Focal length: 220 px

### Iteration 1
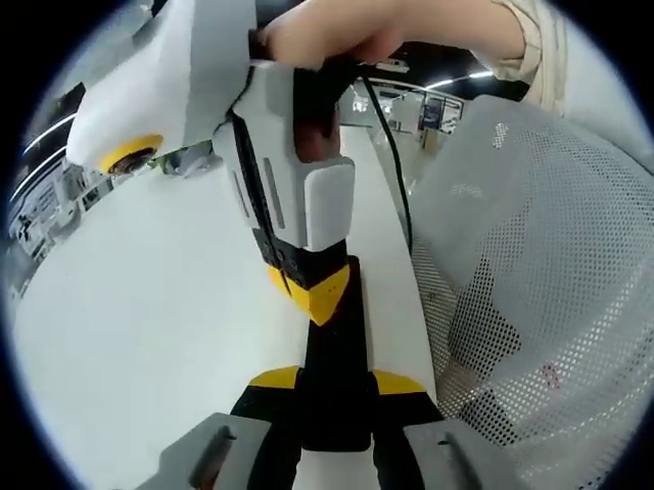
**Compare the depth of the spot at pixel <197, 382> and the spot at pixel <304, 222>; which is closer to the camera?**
Looks like the spot at pixel <304, 222>.

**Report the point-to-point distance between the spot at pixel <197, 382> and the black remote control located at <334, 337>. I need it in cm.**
Around 10.2 cm.

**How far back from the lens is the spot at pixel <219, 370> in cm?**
I'd say 11.7 cm.


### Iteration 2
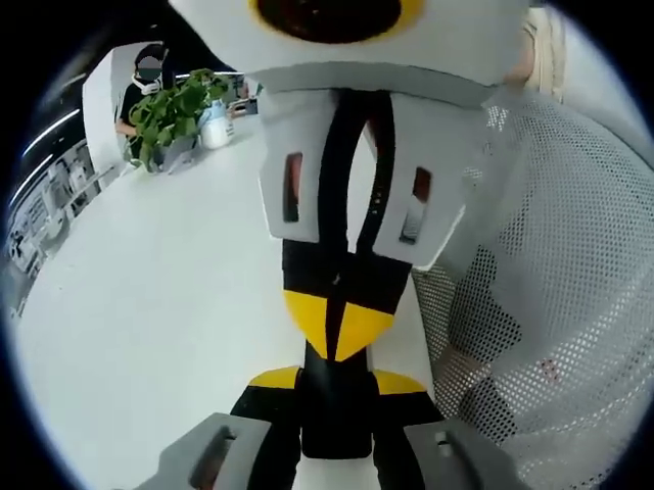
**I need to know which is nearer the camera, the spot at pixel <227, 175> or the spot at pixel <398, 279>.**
The spot at pixel <398, 279> sits closer.

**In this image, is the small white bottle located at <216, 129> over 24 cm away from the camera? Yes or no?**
yes

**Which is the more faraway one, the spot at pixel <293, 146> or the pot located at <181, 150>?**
Probably the pot located at <181, 150>.

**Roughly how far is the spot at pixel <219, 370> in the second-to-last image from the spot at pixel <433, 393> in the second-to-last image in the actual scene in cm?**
My estimate is 14.4 cm.

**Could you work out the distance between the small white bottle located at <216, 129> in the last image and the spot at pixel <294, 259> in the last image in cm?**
Roughly 62.4 cm in a straight line.


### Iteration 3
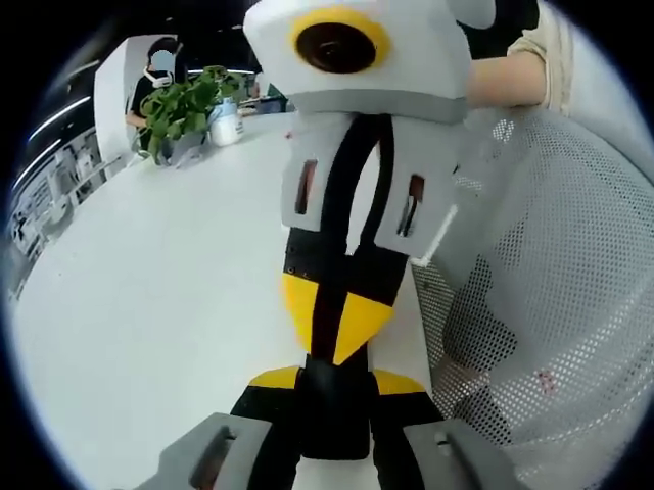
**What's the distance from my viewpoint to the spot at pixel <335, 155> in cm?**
It's 8.3 cm away.

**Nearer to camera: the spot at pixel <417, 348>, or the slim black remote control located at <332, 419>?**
The slim black remote control located at <332, 419> sits closer.

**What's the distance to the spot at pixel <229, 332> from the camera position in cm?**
Looks like 13.8 cm.

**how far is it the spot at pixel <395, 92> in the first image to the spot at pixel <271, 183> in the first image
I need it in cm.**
approx 588.5 cm

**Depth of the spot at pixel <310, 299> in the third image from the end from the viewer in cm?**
Somewhere near 9.9 cm.

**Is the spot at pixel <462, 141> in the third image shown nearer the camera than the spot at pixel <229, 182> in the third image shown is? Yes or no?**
yes

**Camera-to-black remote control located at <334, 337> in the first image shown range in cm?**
12.5 cm, roughly.

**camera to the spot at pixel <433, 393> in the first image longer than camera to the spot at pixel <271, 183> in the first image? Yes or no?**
yes

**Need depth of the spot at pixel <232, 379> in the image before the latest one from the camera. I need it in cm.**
11.5 cm or so.

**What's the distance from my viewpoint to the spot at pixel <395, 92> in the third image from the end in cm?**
I'd say 393.7 cm.

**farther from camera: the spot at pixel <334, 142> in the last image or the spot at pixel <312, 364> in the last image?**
It's the spot at pixel <312, 364> in the last image.

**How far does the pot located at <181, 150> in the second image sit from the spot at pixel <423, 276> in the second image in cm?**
About 57.7 cm, straight-line.

